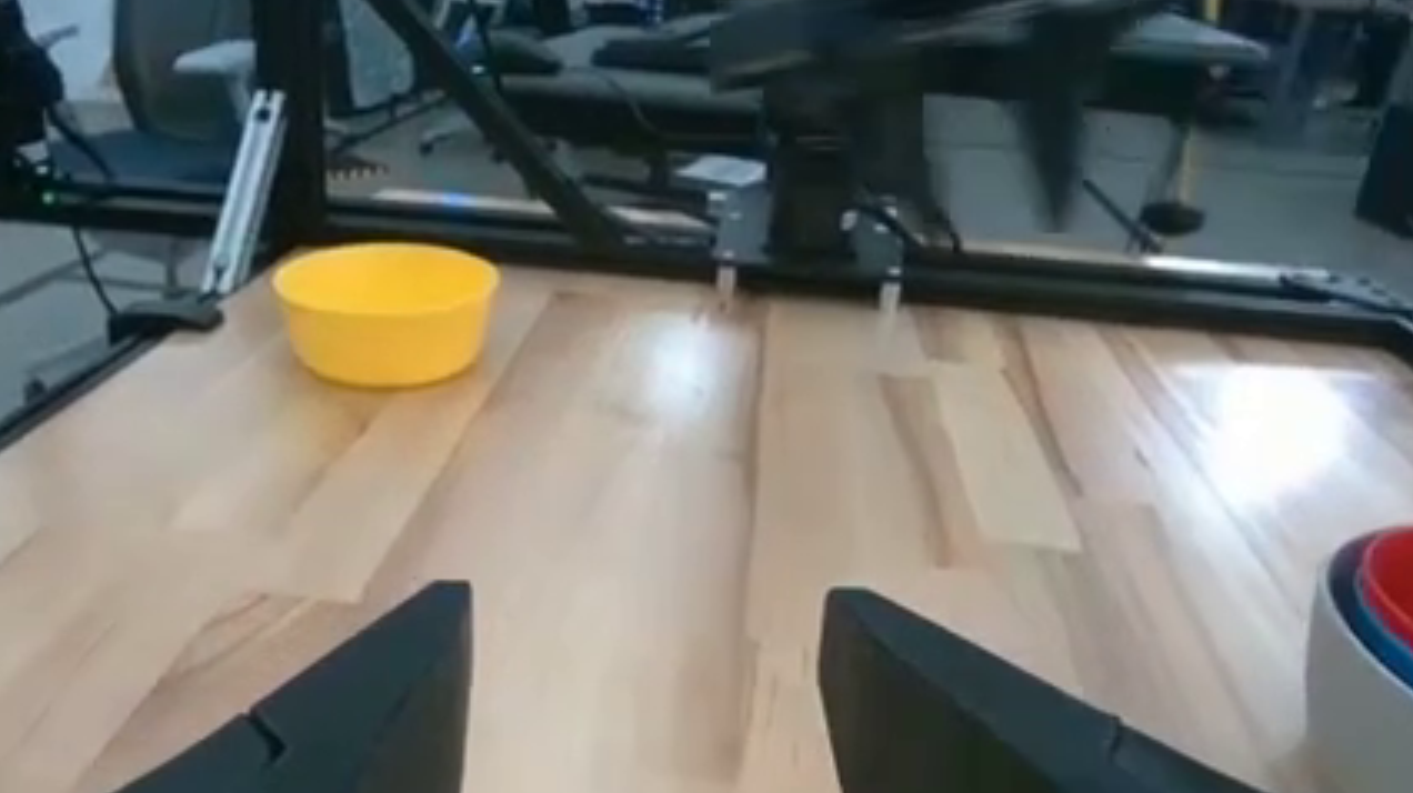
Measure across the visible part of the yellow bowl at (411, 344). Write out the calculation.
Physical size ≈ 10.6 cm
Edges: (284, 314), (488, 314)
Size in the image = 488 - 284 = 204 px
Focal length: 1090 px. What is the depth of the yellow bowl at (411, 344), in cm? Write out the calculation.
Depth = focal length * physical size / size in the image = 1090 * 10.6 / 204 = 56.6 cm
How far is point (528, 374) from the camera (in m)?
0.596
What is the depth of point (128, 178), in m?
0.861
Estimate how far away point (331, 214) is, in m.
0.803
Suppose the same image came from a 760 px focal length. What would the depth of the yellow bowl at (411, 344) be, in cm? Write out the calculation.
Depth = focal length * physical size / size in the image = 760 * 10.6 / 204 = 39.5 cm
